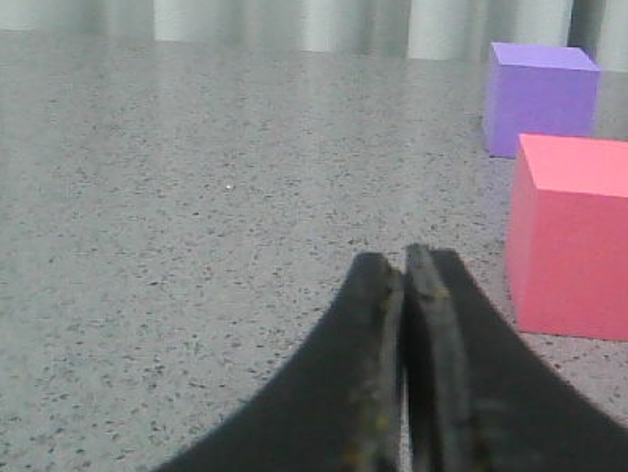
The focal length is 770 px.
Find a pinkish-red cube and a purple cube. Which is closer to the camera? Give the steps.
Pinkish-red cube: pixel (601, 209), depth: about 28.1 cm
Purple cube: pixel (543, 86), depth: about 46.5 cm
Depths: 28.1 < 46.5
Answer: pinkish-red cube
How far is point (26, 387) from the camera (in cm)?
25.0
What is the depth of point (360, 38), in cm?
72.6
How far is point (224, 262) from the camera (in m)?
0.333
